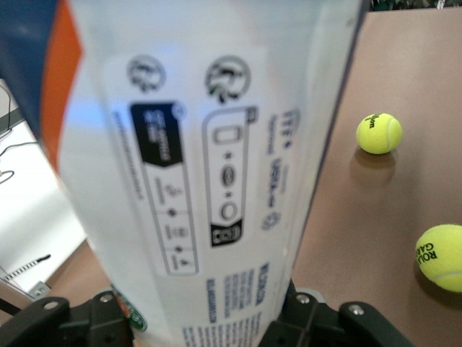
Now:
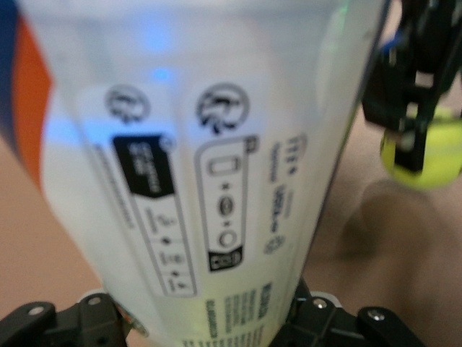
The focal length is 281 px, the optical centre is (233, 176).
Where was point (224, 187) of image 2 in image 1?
moved
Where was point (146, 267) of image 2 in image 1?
moved
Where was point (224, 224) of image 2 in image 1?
moved
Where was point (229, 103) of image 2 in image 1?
moved
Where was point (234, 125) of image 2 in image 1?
moved
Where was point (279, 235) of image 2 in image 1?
moved
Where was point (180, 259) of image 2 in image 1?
moved
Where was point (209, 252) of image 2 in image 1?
moved
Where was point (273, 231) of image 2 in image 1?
moved
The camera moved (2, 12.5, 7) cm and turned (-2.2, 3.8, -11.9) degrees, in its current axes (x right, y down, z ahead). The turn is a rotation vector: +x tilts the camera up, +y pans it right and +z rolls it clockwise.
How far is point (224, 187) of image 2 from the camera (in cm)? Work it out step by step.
Match in image 1: it moved, so can't triangulate
Depth by eye ≈ 5.3 cm
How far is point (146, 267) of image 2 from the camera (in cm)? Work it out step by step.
Match in image 1: it moved, so can't triangulate
Depth by eye ≈ 6.5 cm
